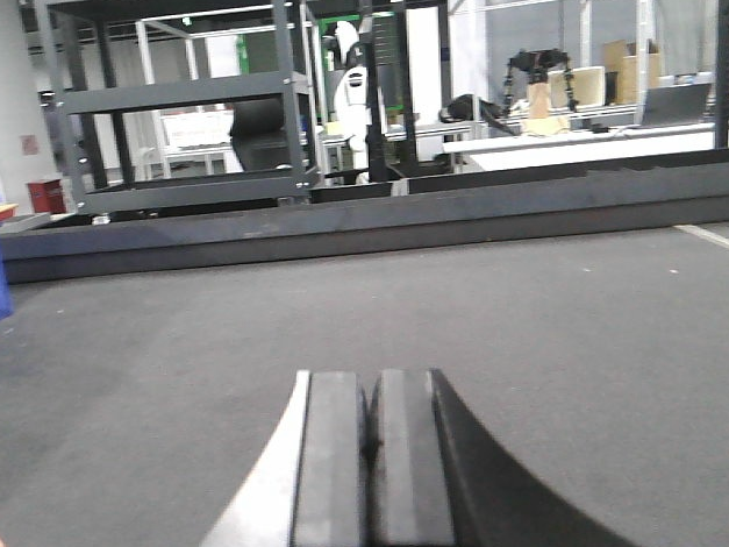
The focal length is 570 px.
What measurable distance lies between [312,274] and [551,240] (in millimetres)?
360

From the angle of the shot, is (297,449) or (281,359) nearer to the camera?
(297,449)

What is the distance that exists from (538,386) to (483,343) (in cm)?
9.3

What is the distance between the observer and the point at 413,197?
2.990 feet

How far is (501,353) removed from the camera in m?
0.537

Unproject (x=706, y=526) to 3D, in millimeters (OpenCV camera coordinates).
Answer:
(184, 137, 318)

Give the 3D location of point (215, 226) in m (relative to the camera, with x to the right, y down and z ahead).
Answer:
(-0.237, -0.075, 0.916)

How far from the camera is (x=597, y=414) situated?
1.404 feet

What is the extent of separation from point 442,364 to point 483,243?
39.4 cm

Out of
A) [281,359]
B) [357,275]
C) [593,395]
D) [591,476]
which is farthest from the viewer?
[357,275]

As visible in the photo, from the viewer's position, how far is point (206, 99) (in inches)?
57.87

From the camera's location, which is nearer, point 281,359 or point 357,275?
point 281,359

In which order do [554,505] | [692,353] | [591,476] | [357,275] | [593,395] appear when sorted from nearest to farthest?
[554,505] → [591,476] → [593,395] → [692,353] → [357,275]

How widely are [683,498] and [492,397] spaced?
0.506 ft

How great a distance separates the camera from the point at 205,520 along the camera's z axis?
368 mm

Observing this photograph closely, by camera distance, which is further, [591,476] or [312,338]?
[312,338]

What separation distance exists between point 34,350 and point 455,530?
28.11 inches

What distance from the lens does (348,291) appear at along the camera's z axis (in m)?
0.750

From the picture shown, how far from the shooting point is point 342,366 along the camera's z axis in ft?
1.801

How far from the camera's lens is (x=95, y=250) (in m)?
0.942

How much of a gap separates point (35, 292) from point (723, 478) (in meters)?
0.917

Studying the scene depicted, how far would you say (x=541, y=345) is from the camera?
21.35 inches

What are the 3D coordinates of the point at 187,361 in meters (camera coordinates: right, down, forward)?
(-0.182, 0.090, 0.599)
